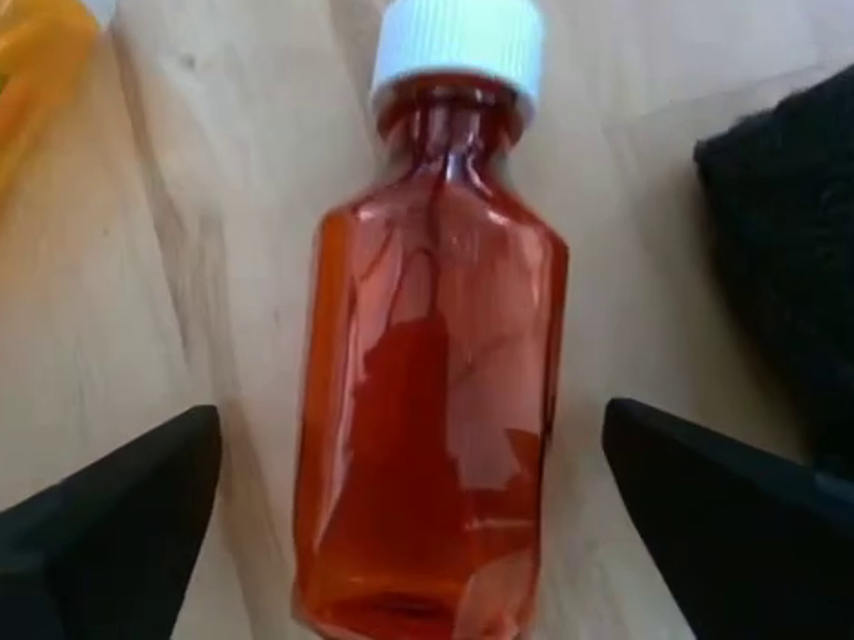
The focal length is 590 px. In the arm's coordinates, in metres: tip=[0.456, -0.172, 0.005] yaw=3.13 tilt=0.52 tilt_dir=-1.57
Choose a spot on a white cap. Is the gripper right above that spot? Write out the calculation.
White cap: pixel (460, 28)
Going straight down, the gripper lands at: (407, 420)
Gap right in the image ≈ 0.006 m
Gap up in the image ≈ 0.057 m
Image right, in the arm's axes = (cos(yaw), sin(yaw)) = (cos(3.13), sin(3.13)) = (-1.000, 0.012)
Image up, in the arm's axes = (-sin(yaw), cos(yaw)) = (-0.012, -1.000)
Move = gap right * image right + gap up * image up = 0.006 * (-1.000, 0.012) + 0.057 * (-0.012, -1.000) = (-0.007, -0.057) m
New position = tip + move = (0.456, -0.172) + (-0.007, -0.057) = (0.449, -0.229) m
Distance to move = sqrt((-0.007)^2 + (-0.057)^2) = 0.057 m
Lined up (within 0.02 m)? 0.057 >= 0.02, so no
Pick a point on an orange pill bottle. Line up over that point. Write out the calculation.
Orange pill bottle: pixel (440, 254)
Going straight down, the gripper lands at: (407, 420)
Gap right in the image ≈ 0.003 m
Gap up in the image ≈ 0.023 m
Image right, in the arm's axes = (cos(yaw), sin(yaw)) = (cos(3.13), sin(3.13)) = (-1.000, 0.012)
Image up, in the arm's axes = (-sin(yaw), cos(yaw)) = (-0.012, -1.000)
Move = gap right * image right + gap up * image up = 0.003 * (-1.000, 0.012) + 0.023 * (-0.012, -1.000) = (-0.003, -0.023) m
New position = tip + move = (0.456, -0.172) + (-0.003, -0.023) = (0.453, -0.195) m
Distance to move = sqrt((-0.003)^2 + (-0.023)^2) = 0.023 m
Lined up to begin with (within 0.02 m)? 0.023 >= 0.02, so no
